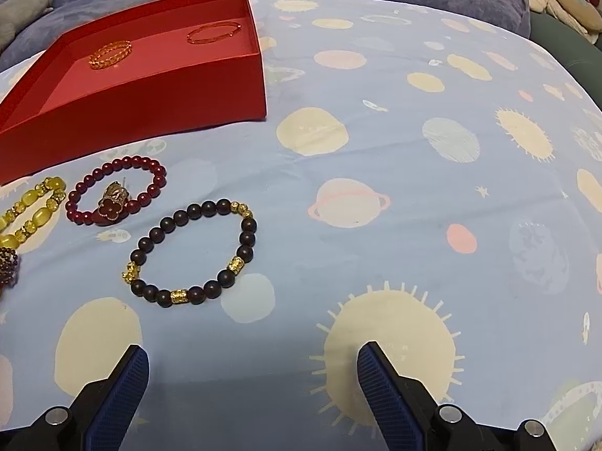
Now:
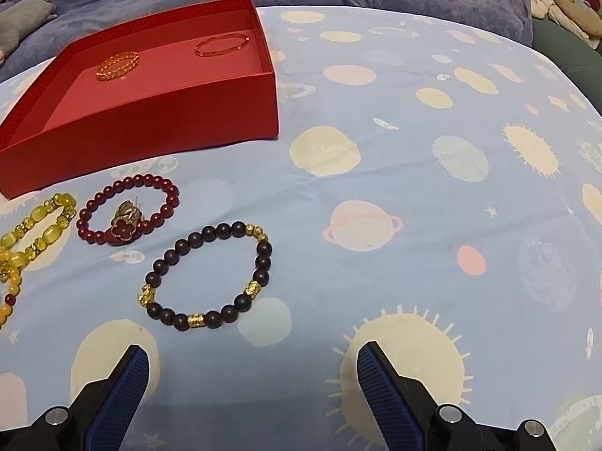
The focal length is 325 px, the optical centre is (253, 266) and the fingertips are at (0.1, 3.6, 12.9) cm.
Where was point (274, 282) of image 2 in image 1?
[258, 258]
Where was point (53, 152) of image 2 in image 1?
[45, 138]
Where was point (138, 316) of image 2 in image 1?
[123, 293]
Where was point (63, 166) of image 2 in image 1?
[54, 151]
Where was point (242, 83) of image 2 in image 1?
[229, 65]
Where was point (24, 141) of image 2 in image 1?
[16, 126]
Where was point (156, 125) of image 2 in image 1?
[144, 107]
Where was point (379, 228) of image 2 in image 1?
[366, 205]
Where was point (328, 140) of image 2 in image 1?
[316, 121]
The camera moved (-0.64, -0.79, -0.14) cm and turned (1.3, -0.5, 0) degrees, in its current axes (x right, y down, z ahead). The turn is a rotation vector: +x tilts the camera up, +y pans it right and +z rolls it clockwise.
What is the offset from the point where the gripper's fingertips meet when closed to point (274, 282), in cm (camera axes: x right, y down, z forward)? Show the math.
Match in image 1: (258, 258)
Lens distortion: small
Without the rotation = (258, 258) rotated by (-1.3, 0.5, 0) degrees = (261, 265)
Disparity in y = 265 - 282 = -17 px
Pixels from centre = 265 - 266 = -1 px
Depth = (focal length * move down - pixels from centre * move ahead) / disparity = (325 * (-0.79) - (-1) * (-0.14)) / (-17) = (-256.75 - 0.14) / (-17) = -256.89 / (-17) = 15.1 cm
Right of the camera = (x - centre x) * depth / focal length = (274 - 253) * 15.1 / 325 = 1.0 cm
Down from the camera = (y - centre y) * depth / focal length = (282 - 266) * 15.1 / 325 = 0.7 cm
Offset = (right, down, depth) - fingertips = (1.0, 0.7, 15.1) - (0.1, 3.6, 12.9) = (0.9, -2.9, 2.2) cm
Between the fingers? no
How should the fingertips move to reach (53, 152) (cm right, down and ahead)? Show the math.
Match in image 1: (45, 138)
Lens distortion: too large to triangulate
Depth ~ 19.0 cm
Right of the camera ~ -14.3 cm
Down from the camera ~ -8.2 cm
Offset = (right, down, depth) - fingertips = (-14.3, -8.2, 19.0) - (0.1, 3.6, 12.9) = (-14.4, -11.8, 6.1) cm
Between the fingers? no
